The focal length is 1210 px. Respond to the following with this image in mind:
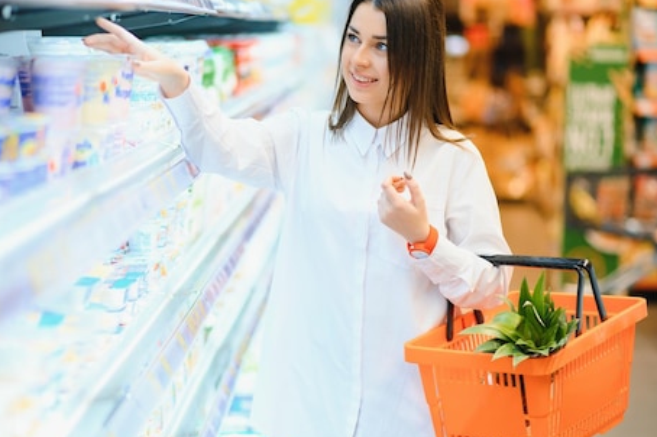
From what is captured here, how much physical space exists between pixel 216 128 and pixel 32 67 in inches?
28.1

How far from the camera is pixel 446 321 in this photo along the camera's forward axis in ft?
8.21

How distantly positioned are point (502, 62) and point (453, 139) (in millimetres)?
13561

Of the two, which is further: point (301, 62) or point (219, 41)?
point (301, 62)

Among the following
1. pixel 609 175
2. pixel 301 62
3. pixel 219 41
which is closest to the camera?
pixel 219 41

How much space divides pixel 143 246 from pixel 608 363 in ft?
3.15

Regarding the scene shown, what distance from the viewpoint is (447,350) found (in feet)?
7.26

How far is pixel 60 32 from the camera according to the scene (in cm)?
243

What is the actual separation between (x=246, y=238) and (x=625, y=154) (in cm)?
524

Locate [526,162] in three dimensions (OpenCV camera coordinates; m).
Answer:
(2.23, -0.63, 13.79)

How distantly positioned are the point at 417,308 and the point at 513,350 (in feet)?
1.09

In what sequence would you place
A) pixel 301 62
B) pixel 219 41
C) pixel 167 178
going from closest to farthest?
pixel 167 178
pixel 219 41
pixel 301 62

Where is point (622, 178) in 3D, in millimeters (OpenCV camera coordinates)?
(1881, -254, 7827)

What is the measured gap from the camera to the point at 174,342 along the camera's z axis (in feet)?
7.65

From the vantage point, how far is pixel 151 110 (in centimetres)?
238

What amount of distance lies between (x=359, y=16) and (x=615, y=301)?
0.87m

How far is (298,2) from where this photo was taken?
5573 millimetres

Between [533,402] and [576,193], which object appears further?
[576,193]

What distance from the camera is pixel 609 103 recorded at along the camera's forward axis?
842cm

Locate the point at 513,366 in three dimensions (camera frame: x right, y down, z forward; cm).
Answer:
(32, 26, 215)

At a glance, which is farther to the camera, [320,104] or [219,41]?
[320,104]

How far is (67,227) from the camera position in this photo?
150 cm

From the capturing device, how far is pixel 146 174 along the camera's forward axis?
6.70ft
